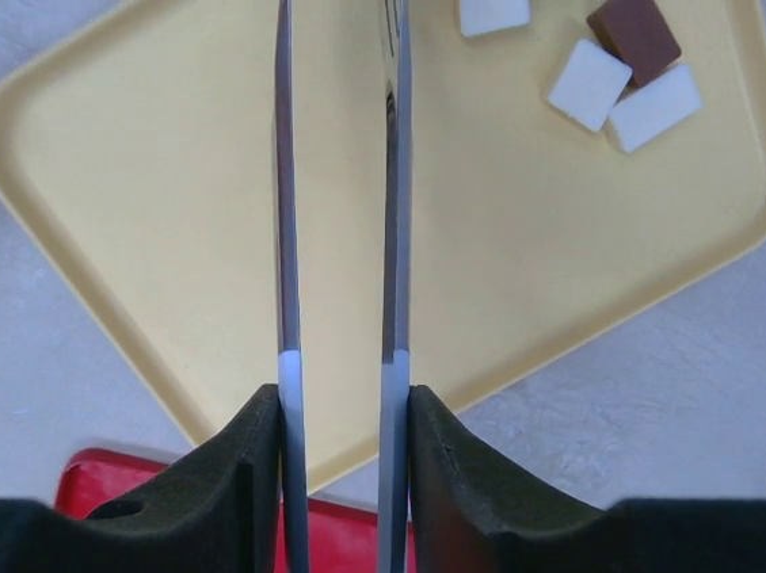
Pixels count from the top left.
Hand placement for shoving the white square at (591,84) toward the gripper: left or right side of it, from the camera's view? Right.
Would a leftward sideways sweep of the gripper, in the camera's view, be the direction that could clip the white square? No.
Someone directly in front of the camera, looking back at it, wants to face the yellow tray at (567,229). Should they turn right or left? Left.
